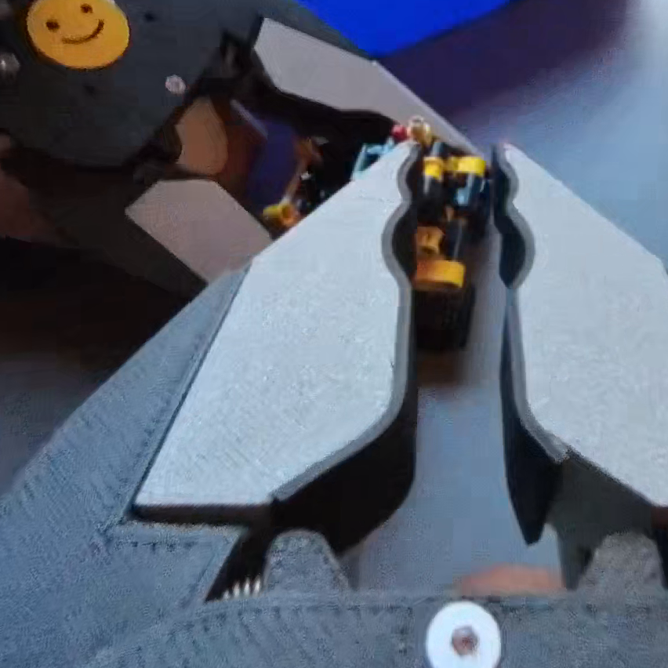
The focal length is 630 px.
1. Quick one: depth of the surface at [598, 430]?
70 mm.
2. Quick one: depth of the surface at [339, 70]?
213 mm.
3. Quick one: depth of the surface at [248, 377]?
84 mm.
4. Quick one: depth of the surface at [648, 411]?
71 mm.
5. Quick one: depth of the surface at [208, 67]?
198 mm.
